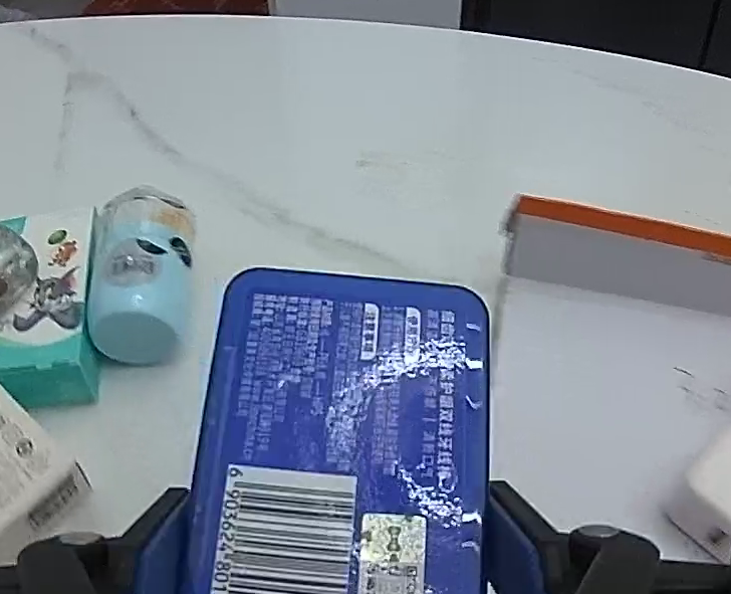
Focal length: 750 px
Q1. Checking: how far is the spot at pixel 634,562 from my camera right now?
A1. 8.6 cm

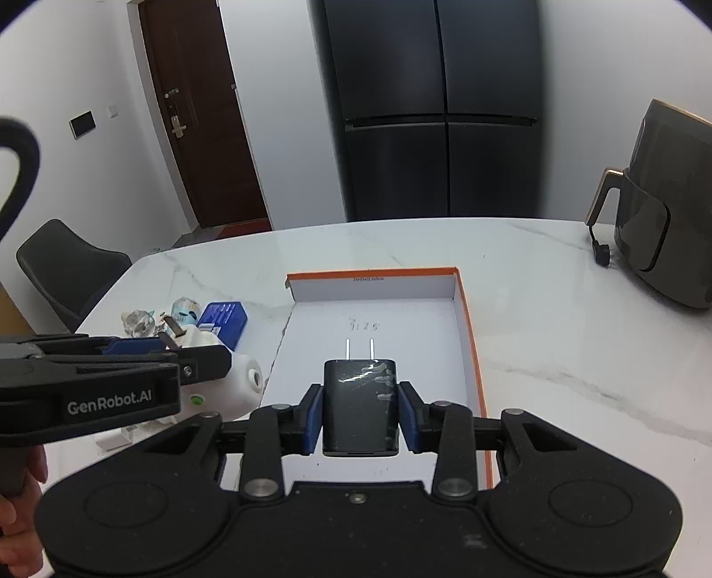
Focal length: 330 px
Q2. Checking: how far is the spot at pixel 174,161 from my camera right now?
A2. 209.1 cm

